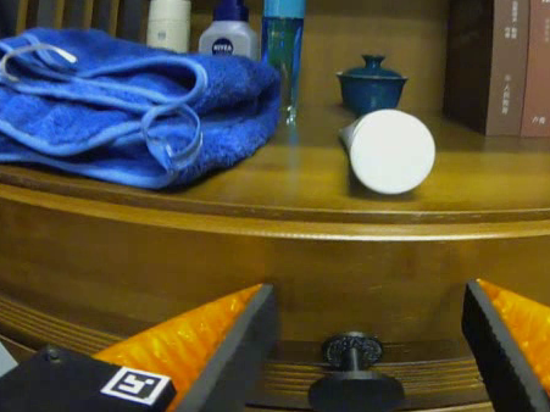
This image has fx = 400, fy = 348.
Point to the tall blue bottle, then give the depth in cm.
(283,38), 32.7 centimetres
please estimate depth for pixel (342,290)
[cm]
14.6
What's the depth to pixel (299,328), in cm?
15.5
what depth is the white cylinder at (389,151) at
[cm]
16.1
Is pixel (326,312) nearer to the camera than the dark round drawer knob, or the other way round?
dark round drawer knob
